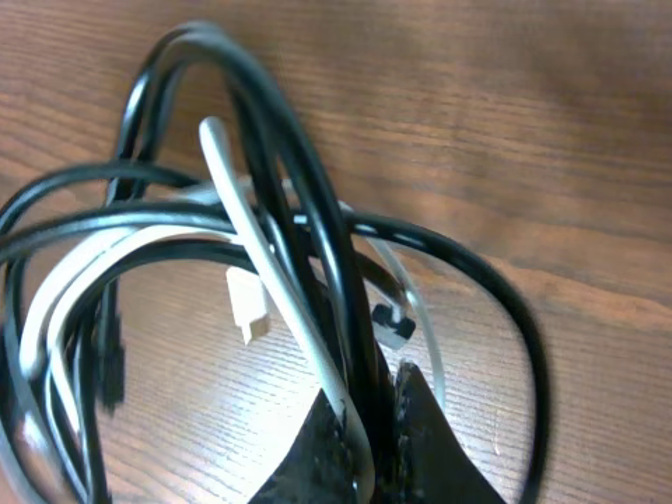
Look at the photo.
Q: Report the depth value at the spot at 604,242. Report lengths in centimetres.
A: Approximately 23.1 centimetres
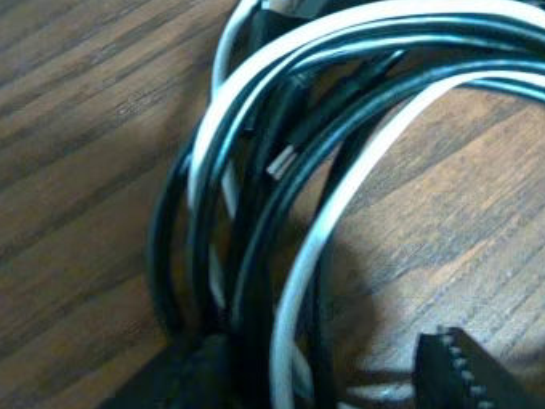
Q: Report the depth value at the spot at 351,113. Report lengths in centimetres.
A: Approximately 10.2 centimetres
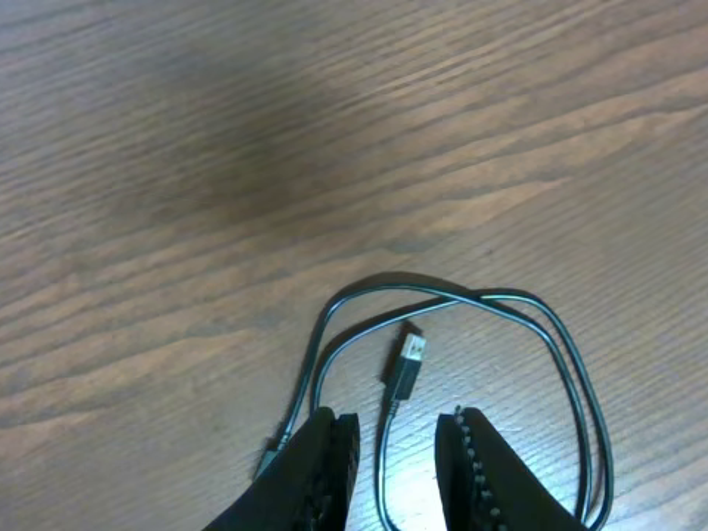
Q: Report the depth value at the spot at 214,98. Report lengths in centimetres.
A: Approximately 26.6 centimetres
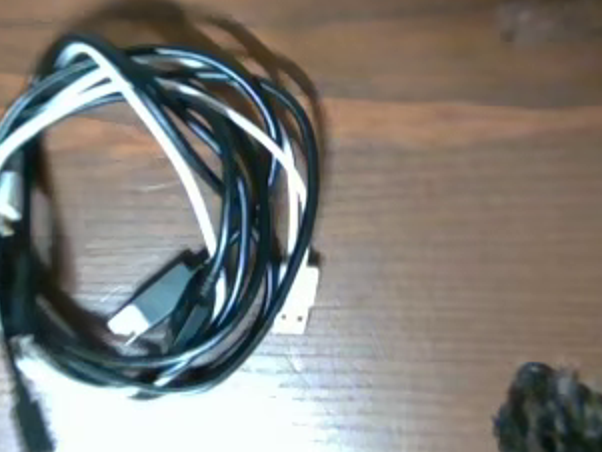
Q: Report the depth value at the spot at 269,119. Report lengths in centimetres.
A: Approximately 23.0 centimetres
